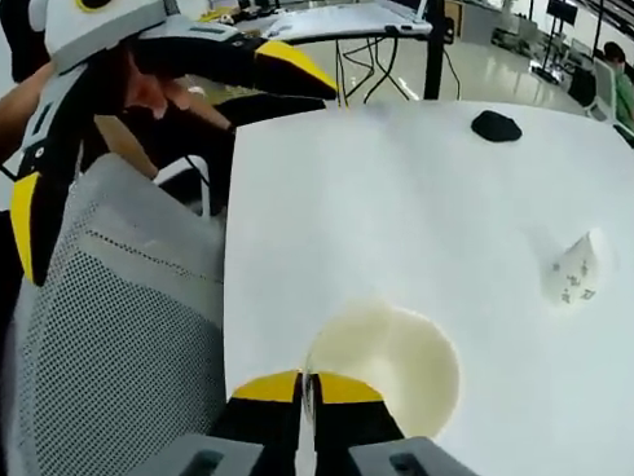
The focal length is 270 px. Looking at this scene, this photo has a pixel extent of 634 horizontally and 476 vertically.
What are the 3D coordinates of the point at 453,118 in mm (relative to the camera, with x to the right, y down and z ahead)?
(243, -212, 403)

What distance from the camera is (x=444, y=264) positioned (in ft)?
0.83

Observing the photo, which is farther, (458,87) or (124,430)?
(458,87)

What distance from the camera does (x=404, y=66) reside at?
2.24 m

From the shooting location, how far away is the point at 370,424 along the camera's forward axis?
6.6cm

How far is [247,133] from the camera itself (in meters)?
0.42

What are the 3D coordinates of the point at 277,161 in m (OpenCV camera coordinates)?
(-0.055, -0.108, 0.367)

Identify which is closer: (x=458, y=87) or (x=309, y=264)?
(x=309, y=264)

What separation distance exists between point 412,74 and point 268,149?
246.6 centimetres

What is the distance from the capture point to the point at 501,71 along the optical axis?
2.29m

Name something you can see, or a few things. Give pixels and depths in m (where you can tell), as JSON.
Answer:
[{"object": "mouse", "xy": [496, 126], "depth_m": 0.353}, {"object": "grey mesh chair", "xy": [110, 335]}]

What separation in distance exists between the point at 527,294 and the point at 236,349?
301 millimetres

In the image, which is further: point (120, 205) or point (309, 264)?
point (309, 264)

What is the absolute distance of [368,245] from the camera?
275 millimetres

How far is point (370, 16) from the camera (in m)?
0.35

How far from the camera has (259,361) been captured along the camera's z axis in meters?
0.22

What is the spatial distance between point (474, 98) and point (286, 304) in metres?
2.46

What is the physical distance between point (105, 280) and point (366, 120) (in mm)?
416
